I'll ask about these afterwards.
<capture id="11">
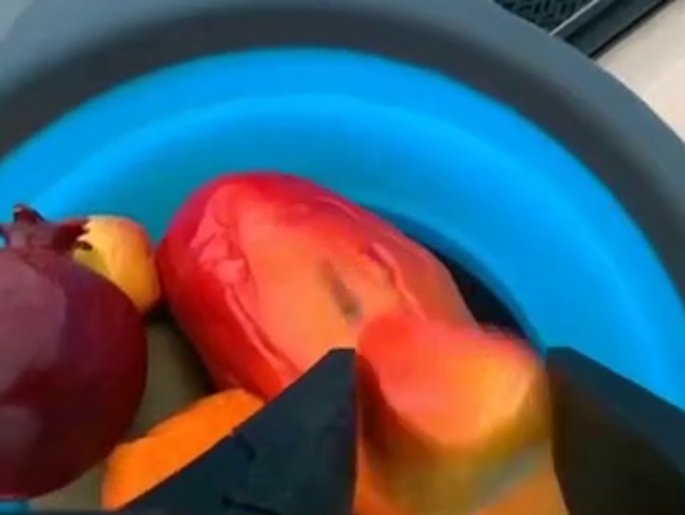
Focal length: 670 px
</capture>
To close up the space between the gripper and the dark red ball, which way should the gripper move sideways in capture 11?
left
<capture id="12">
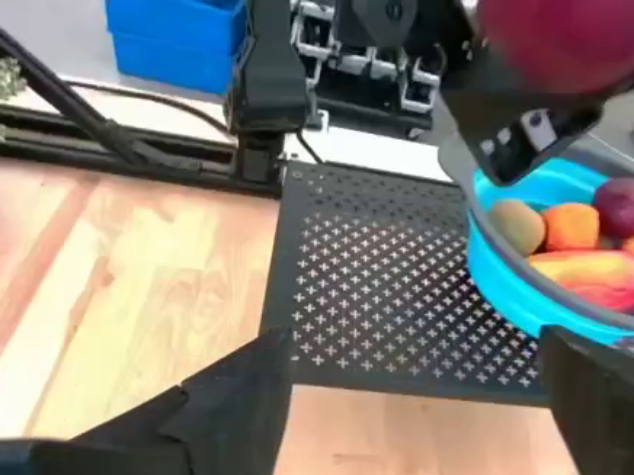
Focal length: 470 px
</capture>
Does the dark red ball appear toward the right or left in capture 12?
right
